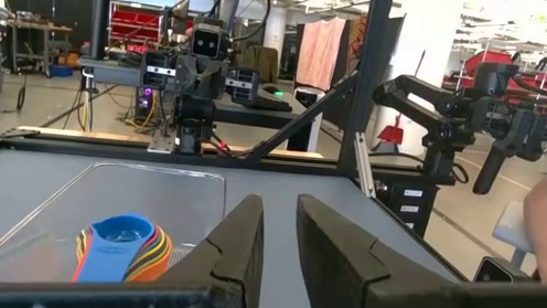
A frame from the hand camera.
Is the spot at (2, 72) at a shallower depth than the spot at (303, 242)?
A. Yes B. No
B
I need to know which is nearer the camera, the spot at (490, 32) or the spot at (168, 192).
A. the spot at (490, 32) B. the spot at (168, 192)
B
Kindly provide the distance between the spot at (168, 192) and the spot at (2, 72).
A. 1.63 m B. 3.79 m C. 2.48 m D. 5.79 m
D
